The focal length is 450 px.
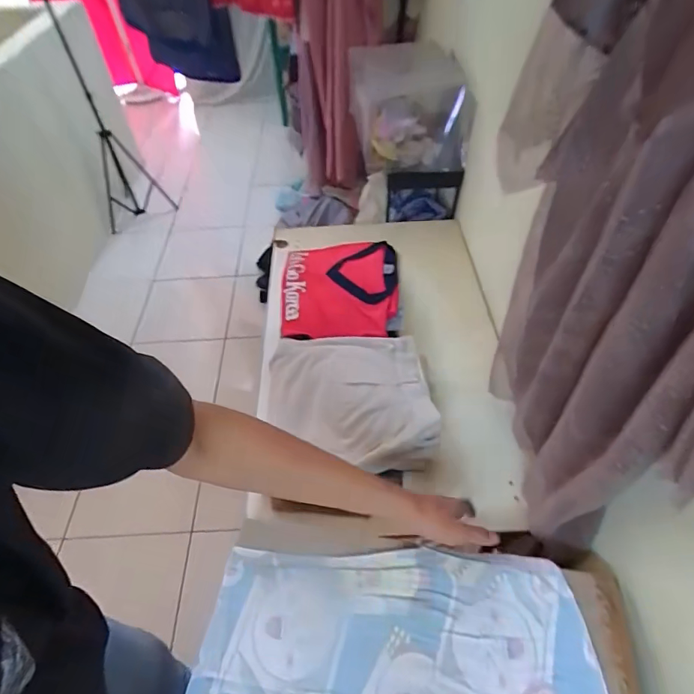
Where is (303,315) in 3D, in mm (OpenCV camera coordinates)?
(-91, -64, 939)

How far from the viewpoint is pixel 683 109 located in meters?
0.349

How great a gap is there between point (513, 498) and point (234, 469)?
1.690 ft

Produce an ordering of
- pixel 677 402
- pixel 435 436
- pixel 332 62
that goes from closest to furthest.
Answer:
pixel 677 402, pixel 435 436, pixel 332 62

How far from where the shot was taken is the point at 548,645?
504 mm

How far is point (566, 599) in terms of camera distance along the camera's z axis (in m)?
0.531

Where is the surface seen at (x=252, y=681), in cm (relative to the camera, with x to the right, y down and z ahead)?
(-10.2, 36.3, 49.1)

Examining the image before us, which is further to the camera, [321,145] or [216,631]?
[321,145]

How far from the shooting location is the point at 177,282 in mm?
2498

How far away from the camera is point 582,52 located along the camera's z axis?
1.544 feet

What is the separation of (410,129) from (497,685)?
1.144 meters

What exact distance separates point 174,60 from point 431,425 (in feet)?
6.758

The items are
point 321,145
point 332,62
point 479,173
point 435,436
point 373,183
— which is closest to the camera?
point 435,436

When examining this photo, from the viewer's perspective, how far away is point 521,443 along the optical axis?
0.746 meters

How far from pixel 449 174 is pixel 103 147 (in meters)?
2.070

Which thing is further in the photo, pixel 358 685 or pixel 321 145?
pixel 321 145

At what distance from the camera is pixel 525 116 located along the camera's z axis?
56.5cm

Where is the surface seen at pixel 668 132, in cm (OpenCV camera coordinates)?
(26.0, -17.3, 36.6)

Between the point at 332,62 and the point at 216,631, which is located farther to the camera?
the point at 332,62

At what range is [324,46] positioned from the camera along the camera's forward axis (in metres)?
2.096

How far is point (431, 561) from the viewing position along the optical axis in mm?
562

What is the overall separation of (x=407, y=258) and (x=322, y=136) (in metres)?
1.553

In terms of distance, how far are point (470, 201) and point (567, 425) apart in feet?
2.353
